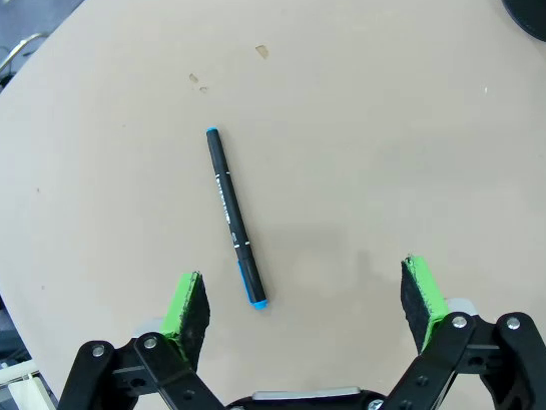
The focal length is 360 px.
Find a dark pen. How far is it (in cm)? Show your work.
Location: (235, 218)
Edges: (208, 128), (260, 309)
Apparent size = √((260 − 208)² + (309 − 128)²) = 188 px
True size ≈ 13.1 cm
Depth = focal length × true size / apparent size = 360 × 13.1 / 188 = 25.1 cm
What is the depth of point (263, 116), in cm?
25.7
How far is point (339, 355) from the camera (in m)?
0.23
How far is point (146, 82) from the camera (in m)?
0.28
